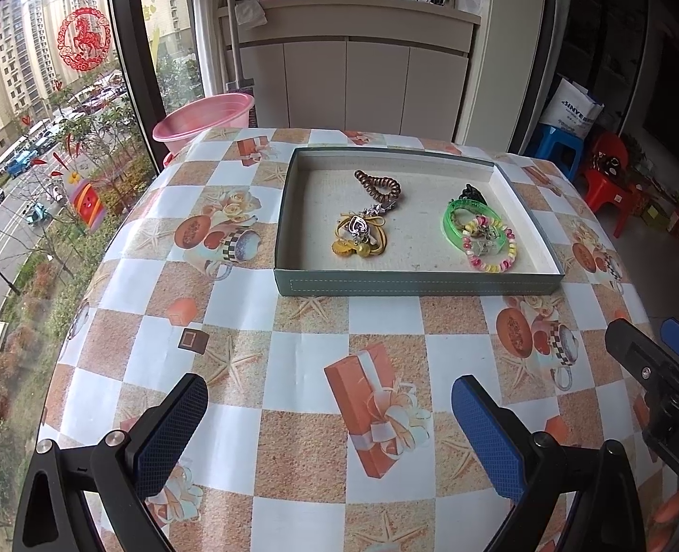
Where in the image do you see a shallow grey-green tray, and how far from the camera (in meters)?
(420, 288), 0.245 meters

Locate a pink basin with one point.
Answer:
[204, 121]

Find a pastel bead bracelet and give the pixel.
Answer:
(492, 247)

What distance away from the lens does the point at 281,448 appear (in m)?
0.17

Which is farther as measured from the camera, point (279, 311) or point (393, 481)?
point (279, 311)

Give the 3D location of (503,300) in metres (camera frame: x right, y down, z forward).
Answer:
(0.163, 0.022, 0.257)

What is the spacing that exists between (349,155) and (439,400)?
1.004 feet

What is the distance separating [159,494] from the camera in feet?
0.45

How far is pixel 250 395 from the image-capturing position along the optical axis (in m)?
0.20

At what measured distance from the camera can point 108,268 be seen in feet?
0.82

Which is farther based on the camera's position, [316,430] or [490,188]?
[490,188]

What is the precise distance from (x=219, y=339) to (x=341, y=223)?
6.26 inches

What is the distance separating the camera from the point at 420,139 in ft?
1.54

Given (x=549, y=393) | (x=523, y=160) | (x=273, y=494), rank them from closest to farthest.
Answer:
1. (x=273, y=494)
2. (x=549, y=393)
3. (x=523, y=160)

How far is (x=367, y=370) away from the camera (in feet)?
0.70

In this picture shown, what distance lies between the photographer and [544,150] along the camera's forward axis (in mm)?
1203

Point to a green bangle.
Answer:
[456,219]

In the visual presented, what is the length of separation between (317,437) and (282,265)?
0.477 ft

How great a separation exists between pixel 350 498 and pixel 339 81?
147.9cm

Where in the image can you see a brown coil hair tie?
[378, 185]

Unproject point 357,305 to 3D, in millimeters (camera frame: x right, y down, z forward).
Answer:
(15, 25, 249)

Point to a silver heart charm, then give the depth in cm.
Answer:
(357,224), 28.9 cm

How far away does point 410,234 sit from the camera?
0.30 meters
